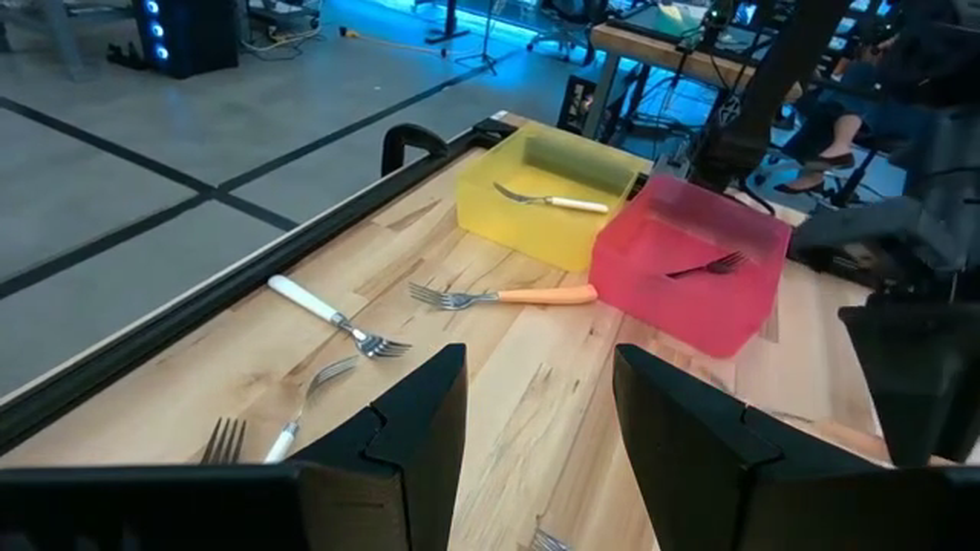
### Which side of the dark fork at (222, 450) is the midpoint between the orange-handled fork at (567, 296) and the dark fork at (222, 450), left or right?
right

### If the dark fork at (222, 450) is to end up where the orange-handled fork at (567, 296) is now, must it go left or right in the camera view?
right

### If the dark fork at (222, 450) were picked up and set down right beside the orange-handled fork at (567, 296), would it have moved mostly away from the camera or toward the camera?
away from the camera

